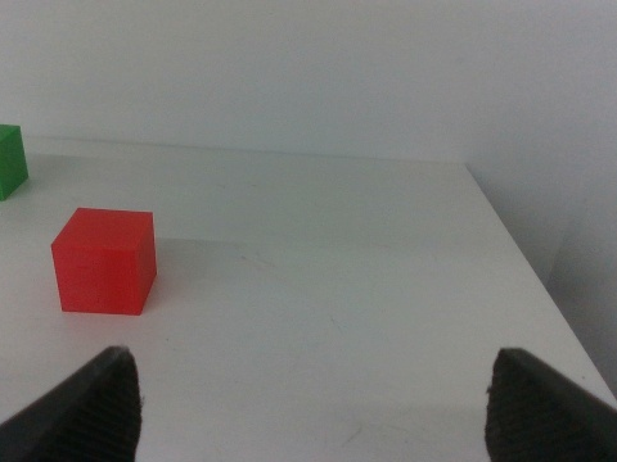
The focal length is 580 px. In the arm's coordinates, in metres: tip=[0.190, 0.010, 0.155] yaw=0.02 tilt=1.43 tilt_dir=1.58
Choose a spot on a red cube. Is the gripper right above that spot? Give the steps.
Red cube: pixel (106, 261)
Spot straight below the gripper: below the image
Offset right in the image ≈ -0.109 m
Offset up in the image ≈ 0.216 m
Image right, in the arm's axes = (cos(yaw), sin(yaw)) = (cos(0.02), sin(0.02)) = (1.000, 0.020)
Image up, in the arm's axes = (-sin(yaw), cos(yaw)) = (-0.020, 1.000)
Move = offset right × image right + offset up × image up = -0.109 × (1.000, 0.020) + 0.216 × (-0.020, 1.000) = (-0.113, 0.214) m
New position = tip + move = (0.190, 0.010) + (-0.113, 0.214) = (0.077, 0.224) m
Distance to move = √((-0.113)² + 0.214²) = 0.242 m
Lined up (within 0.02 m)? 0.242 ≥ 0.02, so no
